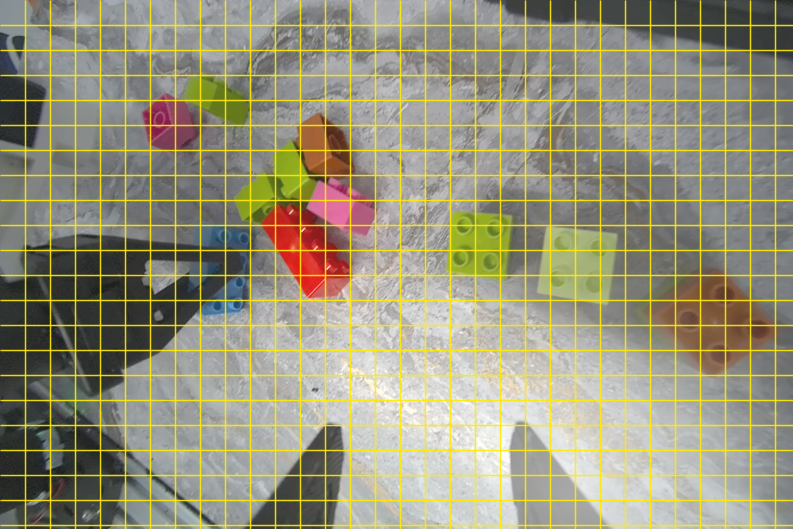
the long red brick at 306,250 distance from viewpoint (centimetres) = 20.9
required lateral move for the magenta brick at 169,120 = left
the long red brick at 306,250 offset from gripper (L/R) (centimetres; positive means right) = -8.1
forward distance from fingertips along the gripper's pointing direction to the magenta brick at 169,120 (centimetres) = 22.8
